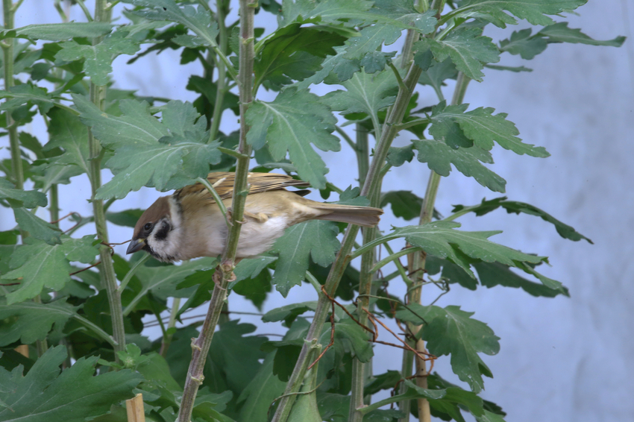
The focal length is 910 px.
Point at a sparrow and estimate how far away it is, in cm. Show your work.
Position in the image: (209, 227)
Edges: (133, 231), (379, 209)
Size in the image = sqrt((379 - 133)^2 + (231 - 209)^2) = 247 px
Physical size: about 13.8 cm
Depth = focal length * physical size / size in the image = 910 * 13.8 / 247 = 50.8 cm
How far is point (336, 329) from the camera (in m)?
0.558
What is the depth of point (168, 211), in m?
0.522
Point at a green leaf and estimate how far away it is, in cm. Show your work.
Position in the image: (462, 245)
Edges: (380, 237), (546, 260)
Size in the image = sqrt((546 - 380)^2 + (260 - 237)^2) = 168 px
Physical size: about 9.7 cm
Depth = focal length * physical size / size in the image = 910 * 9.7 / 168 = 52.5 cm
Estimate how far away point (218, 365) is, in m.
0.645
